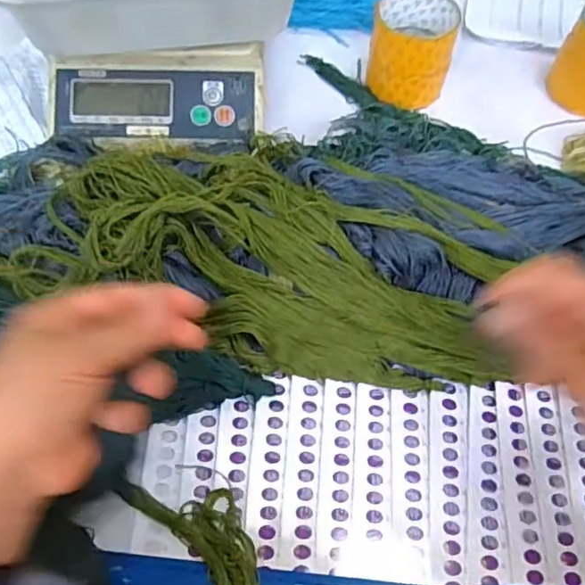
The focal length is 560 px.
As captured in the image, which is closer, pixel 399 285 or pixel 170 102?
pixel 399 285

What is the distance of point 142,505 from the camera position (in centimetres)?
37.8

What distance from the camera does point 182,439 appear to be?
0.406m

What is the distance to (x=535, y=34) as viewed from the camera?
2.267 ft

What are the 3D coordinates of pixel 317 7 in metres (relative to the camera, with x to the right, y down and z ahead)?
(0.028, -0.312, 0.673)

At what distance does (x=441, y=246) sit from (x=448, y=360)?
8.7 centimetres

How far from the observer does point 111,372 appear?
0.285 meters

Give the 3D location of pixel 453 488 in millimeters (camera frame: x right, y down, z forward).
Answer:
(117, 144, 393)

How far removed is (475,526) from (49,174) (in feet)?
1.455

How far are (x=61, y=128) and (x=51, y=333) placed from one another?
1.037ft

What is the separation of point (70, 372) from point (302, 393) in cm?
19.8

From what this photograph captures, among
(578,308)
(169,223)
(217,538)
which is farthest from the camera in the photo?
(169,223)

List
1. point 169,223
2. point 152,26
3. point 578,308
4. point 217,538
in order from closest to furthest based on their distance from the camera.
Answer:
point 578,308 → point 217,538 → point 169,223 → point 152,26

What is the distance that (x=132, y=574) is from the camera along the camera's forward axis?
0.349 metres

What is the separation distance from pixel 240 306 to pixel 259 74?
25.2 cm

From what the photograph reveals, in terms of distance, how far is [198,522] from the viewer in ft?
1.210

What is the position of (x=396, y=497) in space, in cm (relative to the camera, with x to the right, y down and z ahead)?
(7.5, 14.9, 38.9)

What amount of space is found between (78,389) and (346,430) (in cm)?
21.3

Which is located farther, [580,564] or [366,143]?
[366,143]

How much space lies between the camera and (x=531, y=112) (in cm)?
61.2

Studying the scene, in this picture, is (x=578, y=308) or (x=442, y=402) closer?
(x=578, y=308)

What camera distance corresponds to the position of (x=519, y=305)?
30.1cm

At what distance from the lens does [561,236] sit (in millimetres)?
452
